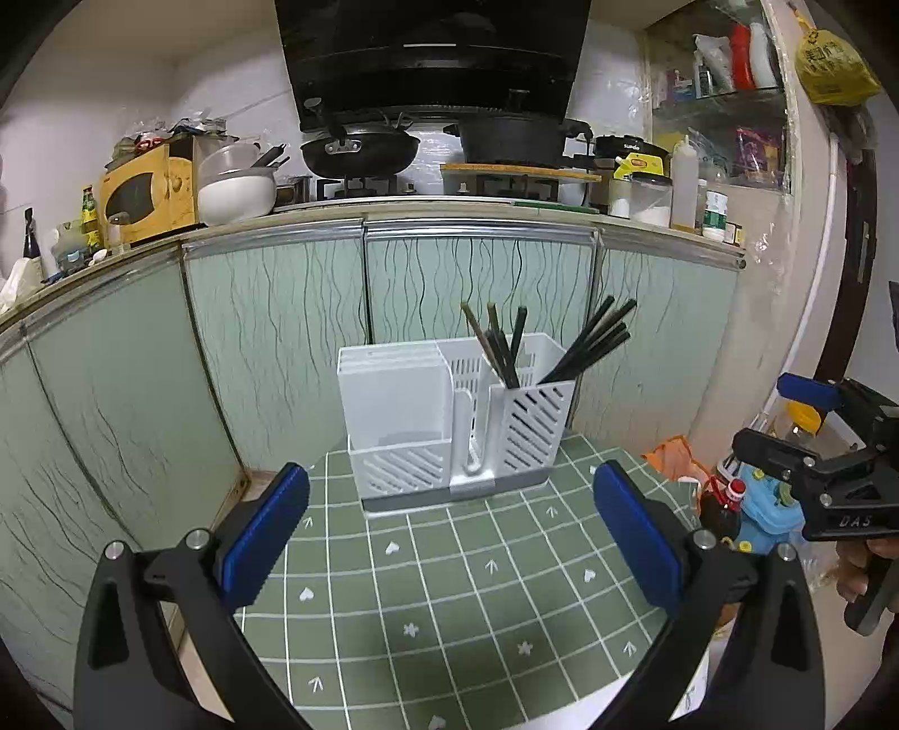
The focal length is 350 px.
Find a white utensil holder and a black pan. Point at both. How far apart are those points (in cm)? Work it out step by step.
White utensil holder: pixel (435, 429), depth ~ 34.9 cm
Black pan: pixel (379, 150), depth ~ 69.6 cm
Gap across the image ~ 60.9 cm
Depth gap = 69.6 - 34.9 = 34.7 cm
Straight-line distance = sqrt(gap across the image**2 + depth gap**2) = sqrt(60.9**2 + 34.7**2) = 70.1 cm
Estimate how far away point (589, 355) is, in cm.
32.5
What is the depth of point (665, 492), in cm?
38.9
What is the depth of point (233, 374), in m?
0.73
